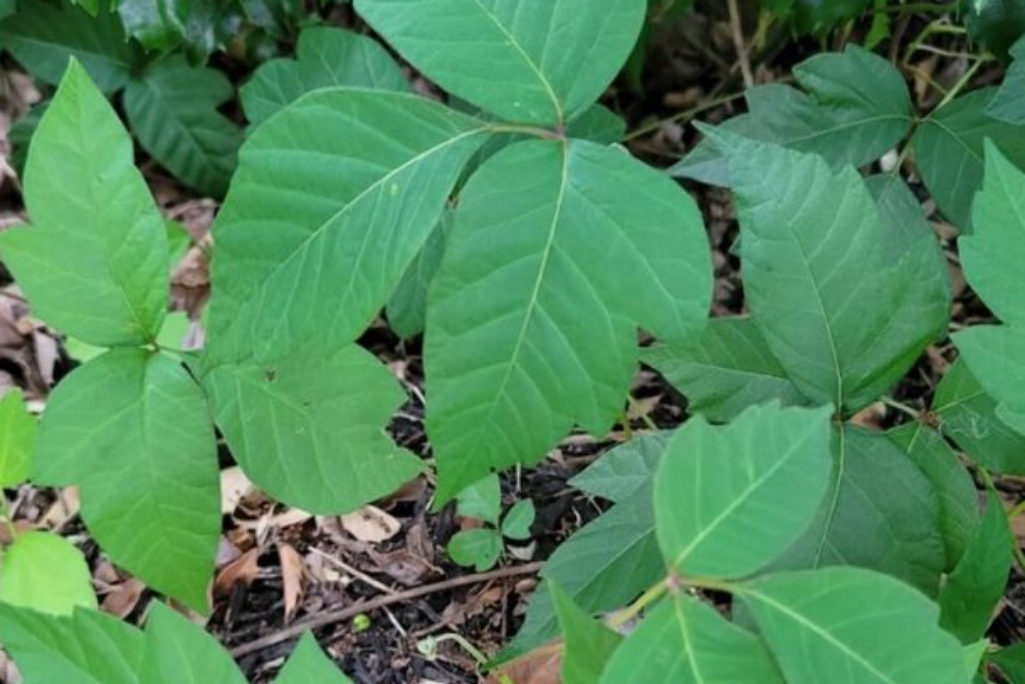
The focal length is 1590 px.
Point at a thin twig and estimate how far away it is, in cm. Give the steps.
Location: (380, 602)
Edges: (229, 651), (541, 560)
Apparent span = sqrt((541 - 229)^2 + (651 - 560)^2) = 325 px
Actual span: about 9.4 cm
Depth = focal length * actual span / apparent span = 1590 * 9.4 / 325 = 46.0 cm
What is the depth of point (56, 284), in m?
0.392
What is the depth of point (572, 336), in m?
0.355
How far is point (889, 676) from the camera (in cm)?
30.2
